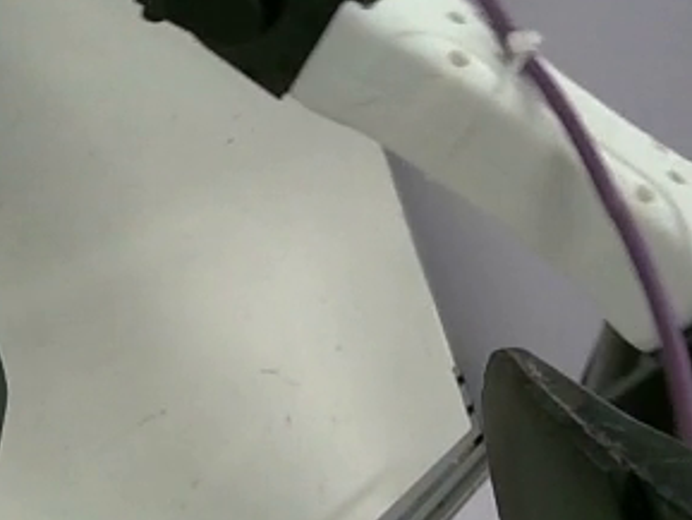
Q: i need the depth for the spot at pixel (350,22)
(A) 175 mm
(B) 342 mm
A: B
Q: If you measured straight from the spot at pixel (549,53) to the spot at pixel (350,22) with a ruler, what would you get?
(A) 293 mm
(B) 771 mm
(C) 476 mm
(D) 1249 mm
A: C
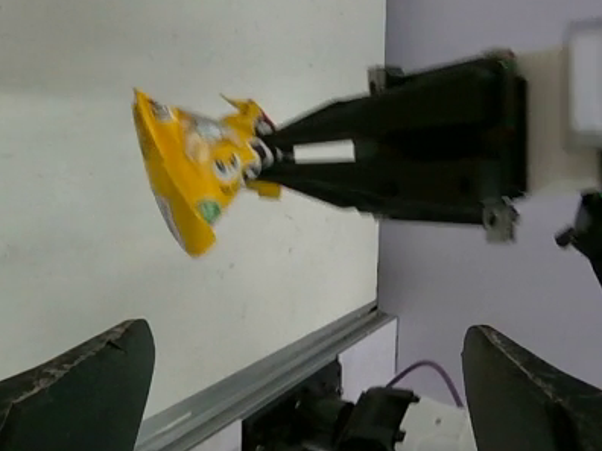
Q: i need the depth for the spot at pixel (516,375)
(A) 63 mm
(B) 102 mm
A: B
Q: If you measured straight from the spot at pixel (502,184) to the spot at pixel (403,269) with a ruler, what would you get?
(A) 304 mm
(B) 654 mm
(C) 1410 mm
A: B
